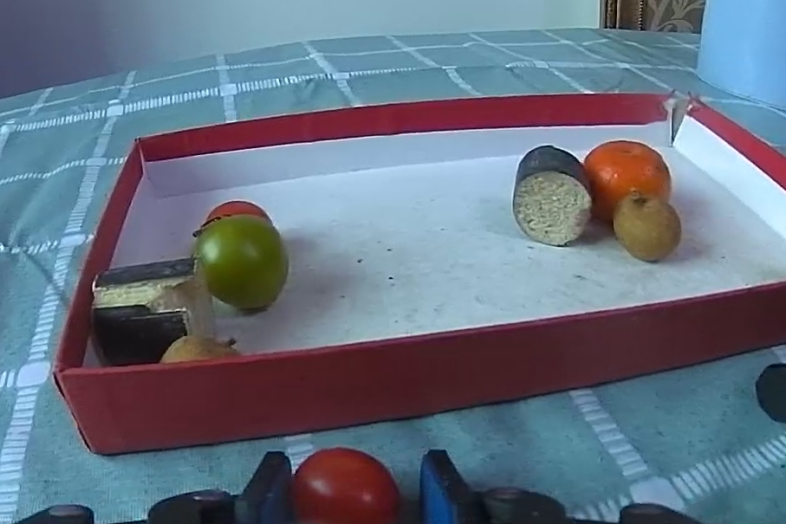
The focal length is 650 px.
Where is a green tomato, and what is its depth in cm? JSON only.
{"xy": [239, 252], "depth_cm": 22.3}
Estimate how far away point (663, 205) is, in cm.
24.8
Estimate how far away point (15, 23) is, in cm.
106.6
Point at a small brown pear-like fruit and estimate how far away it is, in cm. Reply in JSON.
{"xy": [644, 221], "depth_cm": 24.7}
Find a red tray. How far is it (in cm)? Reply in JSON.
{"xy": [418, 303], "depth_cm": 23.7}
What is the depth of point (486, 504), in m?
0.11
